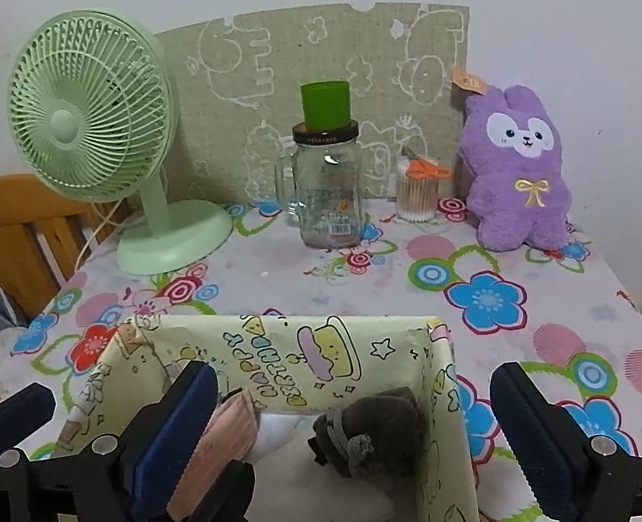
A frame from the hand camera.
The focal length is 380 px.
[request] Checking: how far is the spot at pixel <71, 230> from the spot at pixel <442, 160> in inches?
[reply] about 26.5 in
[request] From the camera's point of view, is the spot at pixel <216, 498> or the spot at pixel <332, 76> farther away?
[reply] the spot at pixel <332, 76>
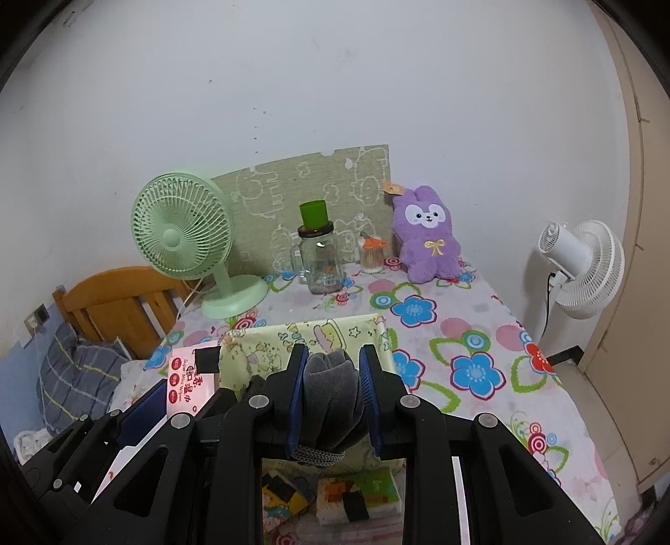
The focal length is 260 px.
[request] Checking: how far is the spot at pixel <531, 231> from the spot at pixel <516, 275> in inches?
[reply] about 5.9 in
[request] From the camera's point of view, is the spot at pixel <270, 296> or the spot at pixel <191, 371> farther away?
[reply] the spot at pixel <270, 296>
